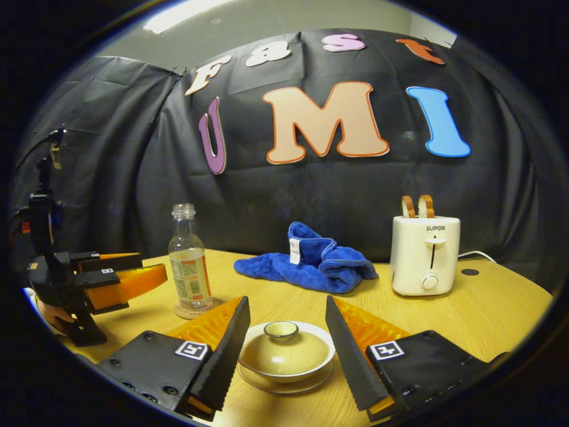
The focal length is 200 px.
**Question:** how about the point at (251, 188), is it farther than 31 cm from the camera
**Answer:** yes

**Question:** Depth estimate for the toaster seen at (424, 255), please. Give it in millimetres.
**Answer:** 256 mm

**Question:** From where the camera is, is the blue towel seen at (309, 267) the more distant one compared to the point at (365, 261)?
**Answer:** yes

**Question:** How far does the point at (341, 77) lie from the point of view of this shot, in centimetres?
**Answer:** 49.4 cm

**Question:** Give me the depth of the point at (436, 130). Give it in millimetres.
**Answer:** 391 mm

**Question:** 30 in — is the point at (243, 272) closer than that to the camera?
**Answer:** yes

